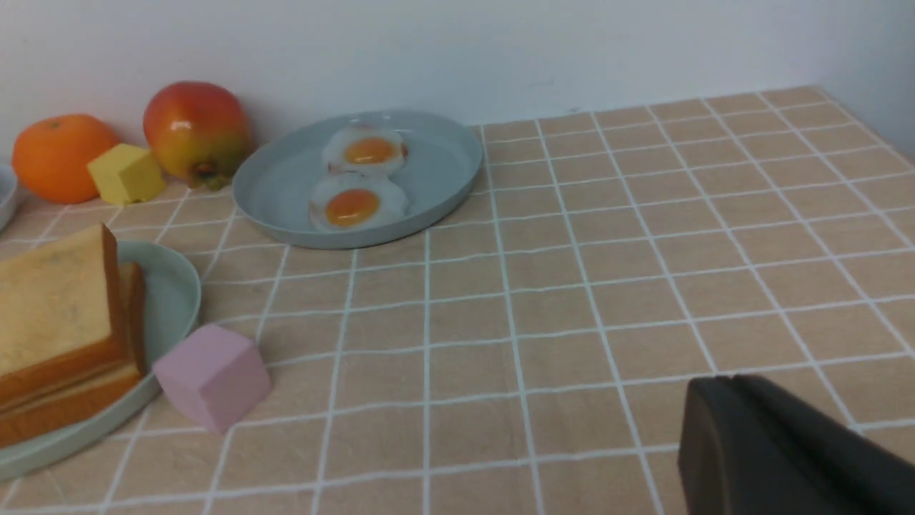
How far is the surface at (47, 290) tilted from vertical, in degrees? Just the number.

85

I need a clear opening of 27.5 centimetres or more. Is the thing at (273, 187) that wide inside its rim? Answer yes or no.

No

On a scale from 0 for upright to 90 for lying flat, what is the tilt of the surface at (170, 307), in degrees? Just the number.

77

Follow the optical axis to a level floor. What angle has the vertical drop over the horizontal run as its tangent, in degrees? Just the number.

37

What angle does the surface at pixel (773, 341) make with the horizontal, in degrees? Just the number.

0

